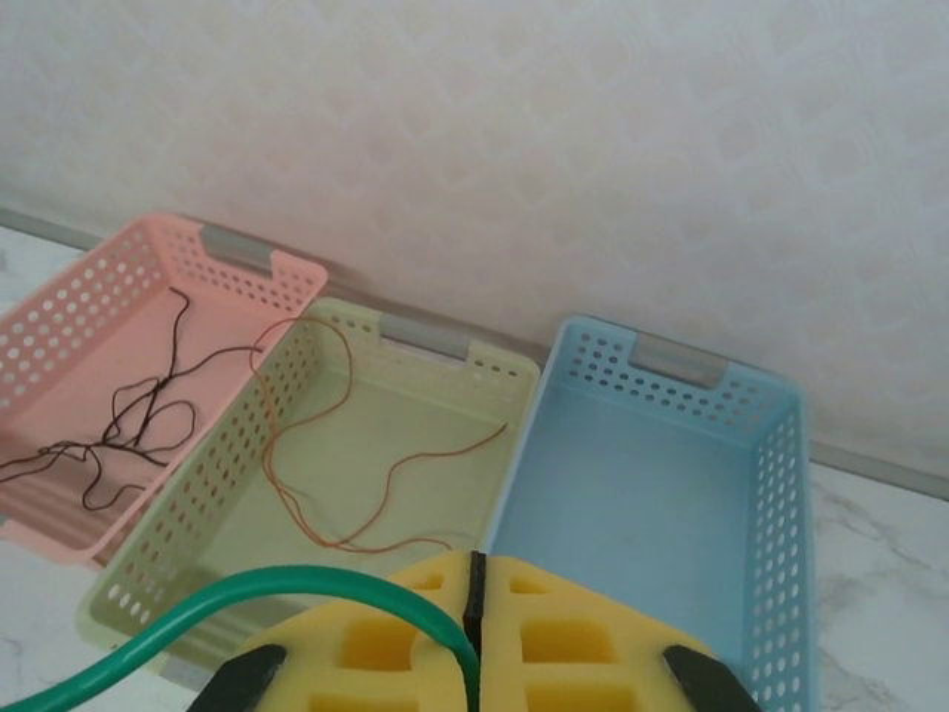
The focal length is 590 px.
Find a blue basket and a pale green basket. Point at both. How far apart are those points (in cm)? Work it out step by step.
Blue basket: pixel (660, 481), depth ≈ 50.8 cm
Pale green basket: pixel (433, 389), depth ≈ 53.1 cm
Difference across the image ≈ 21.4 cm
Depth difference = 53.1 - 50.8 = 2.3 cm
Total distance = √(difference across the image² + depth difference²) = √(21.4² + 2.3²) = 21.5 cm
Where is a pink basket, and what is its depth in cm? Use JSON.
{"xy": [91, 334], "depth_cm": 53.9}
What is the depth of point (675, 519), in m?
0.485
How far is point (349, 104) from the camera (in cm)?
44.5
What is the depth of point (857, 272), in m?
0.426
